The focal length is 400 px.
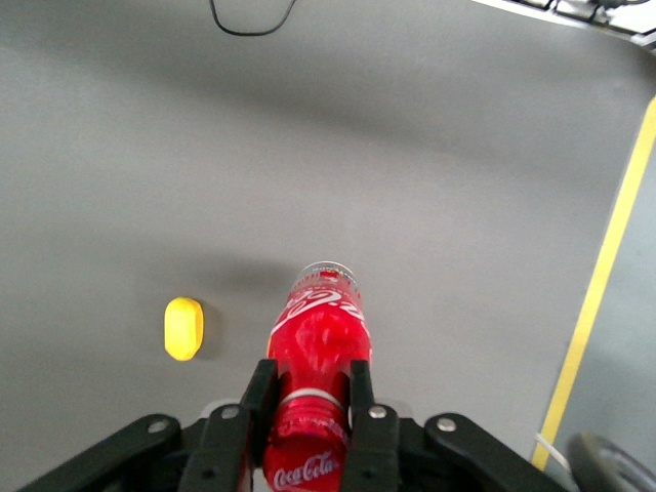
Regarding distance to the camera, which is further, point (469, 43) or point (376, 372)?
point (376, 372)

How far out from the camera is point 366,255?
0.537 metres

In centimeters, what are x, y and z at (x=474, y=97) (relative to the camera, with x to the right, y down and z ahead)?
(18.4, -19.4, 51.3)

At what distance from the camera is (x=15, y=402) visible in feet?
1.781

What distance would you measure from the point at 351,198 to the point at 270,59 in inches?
7.94

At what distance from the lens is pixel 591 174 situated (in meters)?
0.536

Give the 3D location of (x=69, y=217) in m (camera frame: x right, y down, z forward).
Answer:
(-0.343, -0.037, 0.510)

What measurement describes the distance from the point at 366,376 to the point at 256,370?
0.039 metres

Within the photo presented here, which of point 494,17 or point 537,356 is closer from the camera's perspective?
point 494,17

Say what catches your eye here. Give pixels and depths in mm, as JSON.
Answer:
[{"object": "coke bottle", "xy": [313, 370], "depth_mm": 140}]

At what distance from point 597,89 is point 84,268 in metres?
0.721

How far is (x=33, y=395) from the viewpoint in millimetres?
543

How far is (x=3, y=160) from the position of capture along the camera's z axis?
0.495 m

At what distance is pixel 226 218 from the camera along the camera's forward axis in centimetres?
52.0

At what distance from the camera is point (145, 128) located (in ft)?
1.634

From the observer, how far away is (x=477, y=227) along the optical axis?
538 millimetres

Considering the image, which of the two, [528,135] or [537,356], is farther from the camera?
[537,356]

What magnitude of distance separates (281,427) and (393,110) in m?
0.466
